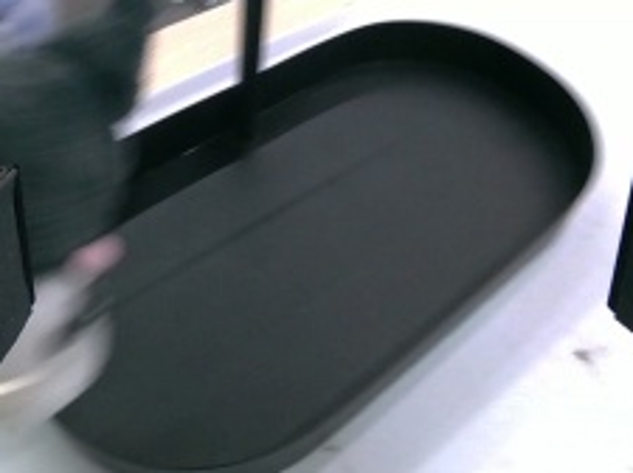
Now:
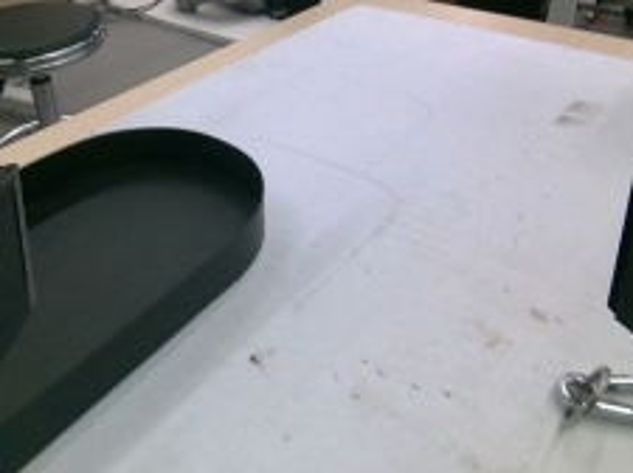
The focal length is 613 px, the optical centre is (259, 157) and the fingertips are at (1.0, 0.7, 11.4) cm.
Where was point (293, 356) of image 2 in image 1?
[629, 362]
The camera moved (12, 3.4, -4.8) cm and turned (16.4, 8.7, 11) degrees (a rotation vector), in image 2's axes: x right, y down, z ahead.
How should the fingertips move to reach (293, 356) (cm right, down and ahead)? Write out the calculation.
Same point in image 1: (629, 362)
Lens distortion: small
Corrected for the turn = (629, 362) rotated by (-16.4, -8.7, -11) degrees = (598, 480)
Parallax in x = 598 - 293 = 305 px
Pixels from centre = 598 - 259 = 339 px
Depth = (focal length * move right - pixels from centre * move ahead) / parallax = (613 * 12 - 339 * (-4.8)) / 305 = (7356 - (-1627.2)) / 305 = 8983.2 / 305 = 29.5 cm
Right of the camera = (x - centre x) * depth / focal length = (293 - 259) * 29.5 / 613 = 1.6 cm
Down from the camera = (y - centre y) * depth / focal length = (356 - 157) * 29.5 / 613 = 9.6 cm
From the fingertips = (right, down, depth) - fingertips = (1.6, 9.6, 29.5) - (1.0, 0.7, 11.4) = (0.6, 8.9, 18.1) cm
Is that point where the fingertips would close? no
